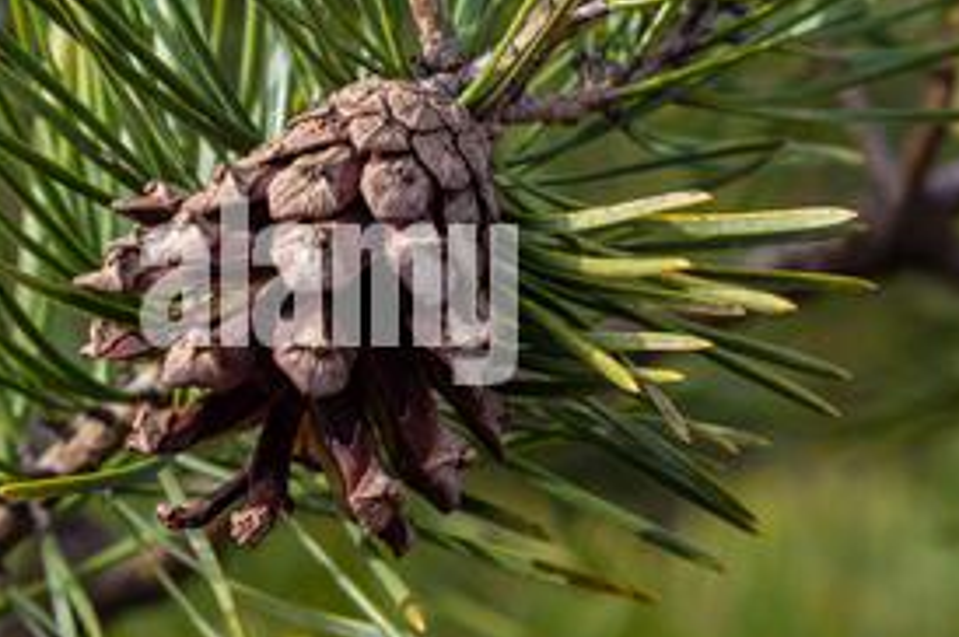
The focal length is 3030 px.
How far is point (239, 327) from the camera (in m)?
0.29
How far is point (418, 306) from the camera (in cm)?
29.5
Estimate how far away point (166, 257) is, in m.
0.30
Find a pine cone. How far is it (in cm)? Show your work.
Position in the image: (302, 358)
Edge pixels: (250, 544), (386, 82)
Apparent size = sqrt((386 - 250)^2 + (544 - 82)^2) = 482 px
True size: about 4.8 cm
Depth = focal length * true size / apparent size = 3030 * 4.8 / 482 = 30.2 cm
